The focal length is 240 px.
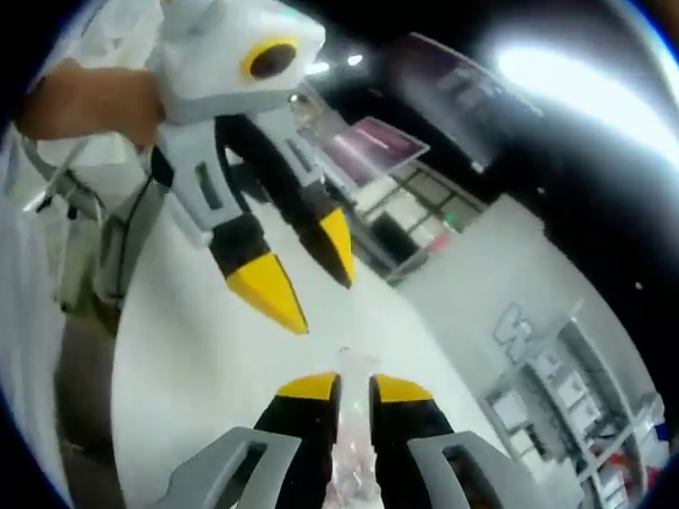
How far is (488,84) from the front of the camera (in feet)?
1.60

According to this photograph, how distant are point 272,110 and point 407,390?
16.7 cm

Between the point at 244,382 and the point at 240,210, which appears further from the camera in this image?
the point at 244,382

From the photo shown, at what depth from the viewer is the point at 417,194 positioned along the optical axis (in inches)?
160.96

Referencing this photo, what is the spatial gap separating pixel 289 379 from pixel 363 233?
233.8 cm

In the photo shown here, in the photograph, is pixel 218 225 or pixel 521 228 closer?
pixel 218 225

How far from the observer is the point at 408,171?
438.6cm

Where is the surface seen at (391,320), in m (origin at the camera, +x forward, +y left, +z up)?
(0.600, -0.137, -0.174)

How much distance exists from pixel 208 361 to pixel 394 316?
596mm

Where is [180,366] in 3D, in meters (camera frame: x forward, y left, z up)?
(0.100, 0.089, -0.061)

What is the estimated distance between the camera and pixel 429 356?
680 millimetres

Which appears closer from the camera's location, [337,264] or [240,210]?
[240,210]

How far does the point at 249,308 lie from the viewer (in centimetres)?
19.4

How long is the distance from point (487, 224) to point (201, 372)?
332.1cm

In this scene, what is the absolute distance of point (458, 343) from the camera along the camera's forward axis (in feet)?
7.91

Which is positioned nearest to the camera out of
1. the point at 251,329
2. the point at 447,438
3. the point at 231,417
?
the point at 447,438

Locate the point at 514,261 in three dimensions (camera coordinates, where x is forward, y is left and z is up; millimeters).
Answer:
(2375, -2154, -60)

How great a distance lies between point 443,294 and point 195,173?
302.0 cm

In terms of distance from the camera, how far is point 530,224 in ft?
7.77

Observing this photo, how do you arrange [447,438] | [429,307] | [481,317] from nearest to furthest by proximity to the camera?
[447,438] → [481,317] → [429,307]

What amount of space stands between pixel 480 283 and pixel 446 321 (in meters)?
0.63

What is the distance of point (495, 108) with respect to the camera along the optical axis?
0.48 meters

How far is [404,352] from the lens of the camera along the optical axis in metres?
0.48
